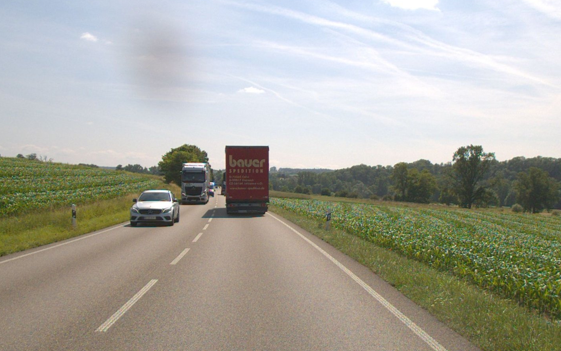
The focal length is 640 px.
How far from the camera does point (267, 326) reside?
7.17 m

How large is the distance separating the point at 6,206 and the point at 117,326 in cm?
2277

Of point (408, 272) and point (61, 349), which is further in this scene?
point (408, 272)

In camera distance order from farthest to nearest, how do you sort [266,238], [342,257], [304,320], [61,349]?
[266,238] > [342,257] > [304,320] > [61,349]

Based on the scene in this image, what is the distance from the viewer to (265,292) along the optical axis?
9640 mm

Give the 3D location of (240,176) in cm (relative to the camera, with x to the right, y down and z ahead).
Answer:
(-232, 9, 3667)

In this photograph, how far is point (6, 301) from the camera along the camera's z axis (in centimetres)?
857

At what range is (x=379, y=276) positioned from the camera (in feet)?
37.8

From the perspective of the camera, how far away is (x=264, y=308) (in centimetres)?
827

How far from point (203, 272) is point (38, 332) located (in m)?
5.42

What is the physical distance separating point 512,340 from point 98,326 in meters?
4.42

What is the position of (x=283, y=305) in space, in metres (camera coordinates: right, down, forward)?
(0.04, 1.65, 8.48)

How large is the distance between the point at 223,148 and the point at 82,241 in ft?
60.2

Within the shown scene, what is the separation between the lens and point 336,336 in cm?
672

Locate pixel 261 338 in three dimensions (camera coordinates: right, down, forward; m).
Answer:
(-0.20, 1.61, 6.60)

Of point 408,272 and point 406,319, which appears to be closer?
point 406,319

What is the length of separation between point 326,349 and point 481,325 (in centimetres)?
207

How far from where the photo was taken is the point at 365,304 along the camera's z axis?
28.7 feet

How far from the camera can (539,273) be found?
14.9m

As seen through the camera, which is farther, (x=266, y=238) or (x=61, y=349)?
(x=266, y=238)

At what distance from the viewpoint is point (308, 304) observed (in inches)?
339

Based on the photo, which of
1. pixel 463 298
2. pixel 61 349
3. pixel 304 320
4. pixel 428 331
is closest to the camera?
pixel 61 349

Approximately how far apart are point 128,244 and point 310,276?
7944mm
